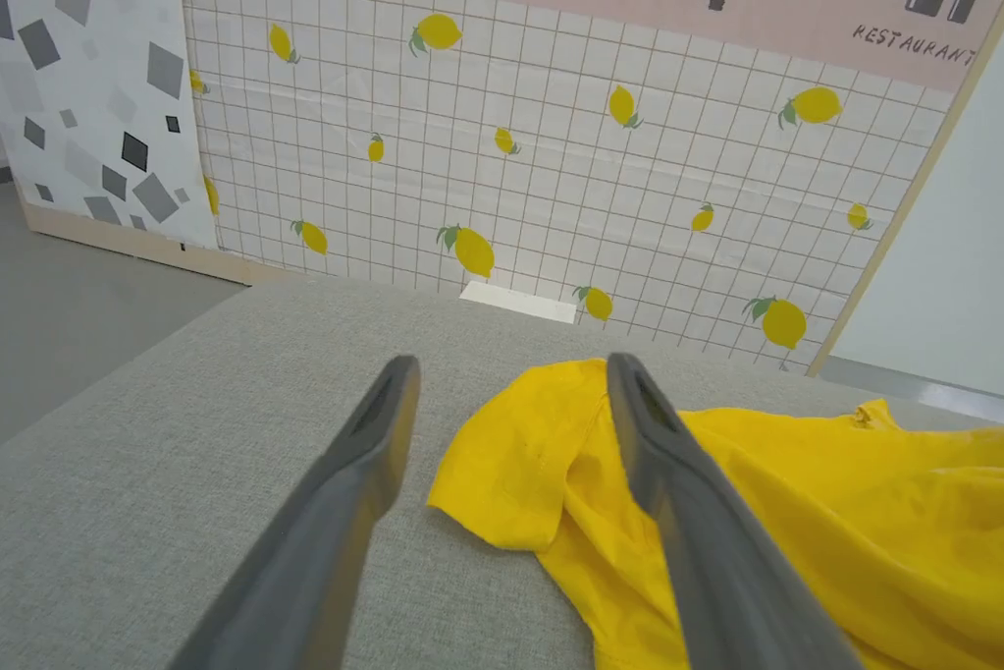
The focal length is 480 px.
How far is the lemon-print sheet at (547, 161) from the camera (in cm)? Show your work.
Actual size ~ 121.7 cm
Endpoints: (195, 88), (885, 232)
Size in the image = sqrt((885 - 195)**2 + (232 - 88)**2) = 705 px
Distance from the camera = focal length * actual size / size in the image = 480 * 121.7 / 705 = 82.9 cm
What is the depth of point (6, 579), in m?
0.178
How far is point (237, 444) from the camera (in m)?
0.250
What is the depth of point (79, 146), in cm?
97.2
